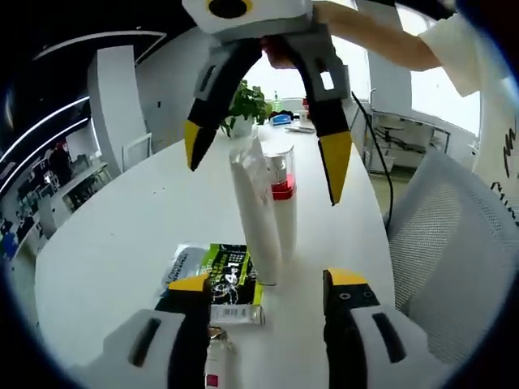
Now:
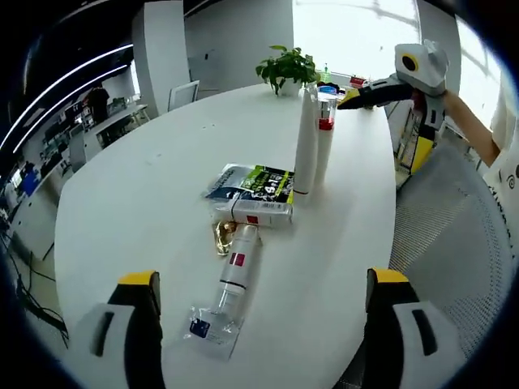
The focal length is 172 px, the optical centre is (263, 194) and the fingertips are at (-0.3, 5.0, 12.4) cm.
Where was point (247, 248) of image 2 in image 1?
[218, 367]
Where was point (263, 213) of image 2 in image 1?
[226, 323]
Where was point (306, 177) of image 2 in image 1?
[270, 270]
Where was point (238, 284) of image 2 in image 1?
out of view
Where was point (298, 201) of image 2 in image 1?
[268, 290]
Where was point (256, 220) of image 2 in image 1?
[221, 329]
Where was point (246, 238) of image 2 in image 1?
[212, 357]
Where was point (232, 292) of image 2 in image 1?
out of view
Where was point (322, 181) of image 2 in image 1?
[293, 253]
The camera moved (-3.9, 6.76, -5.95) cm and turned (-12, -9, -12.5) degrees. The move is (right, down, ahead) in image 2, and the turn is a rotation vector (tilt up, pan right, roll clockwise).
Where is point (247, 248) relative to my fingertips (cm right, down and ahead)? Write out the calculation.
Match in image 1: (218, 367)
Lens distortion: too large to triangulate
Depth ~ 19.4 cm
Right of the camera ~ -1.8 cm
Down from the camera ~ 6.3 cm
Offset = (right, down, depth) - fingertips = (-1.8, 6.3, 19.4) - (-0.3, 5.0, 12.4) = (-1.5, 1.3, 7.0) cm
Would the fingertips close on that exact spot? no
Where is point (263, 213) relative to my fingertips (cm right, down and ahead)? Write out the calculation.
Match in image 1: (226, 323)
Lens distortion: too large to triangulate
Depth ~ 22.6 cm
Right of the camera = (x - centre x) * depth / focal length = (263 - 263) * 22.6 / 172 = 0.0 cm
Down from the camera = (y - centre y) * depth / focal length = (213 - 194) * 22.6 / 172 = 2.5 cm
Offset = (right, down, depth) - fingertips = (0.0, 2.5, 22.6) - (-0.3, 5.0, 12.4) = (0.3, -2.5, 10.2) cm
Would the fingertips close on that exact spot? no
